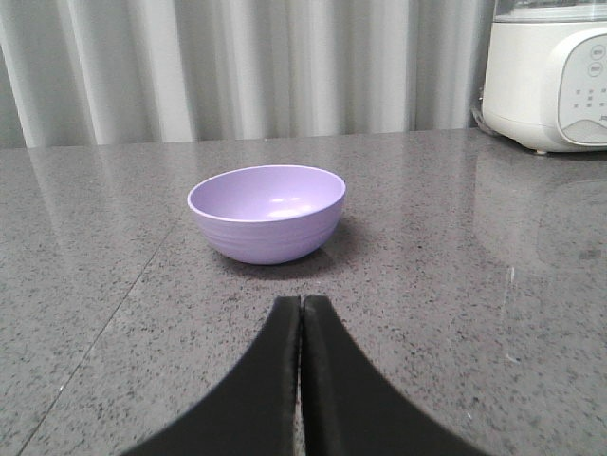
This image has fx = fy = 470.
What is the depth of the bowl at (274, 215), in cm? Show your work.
Physical size ≈ 11.3 cm
Opposite edges: (193, 215), (340, 215)
Apparent size = 340 - 193 = 147 px
Depth = focal length × physical size / apparent size = 470 × 11.3 / 147 = 36.1 cm
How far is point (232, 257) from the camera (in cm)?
37.5
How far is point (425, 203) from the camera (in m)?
0.497
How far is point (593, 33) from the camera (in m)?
0.534
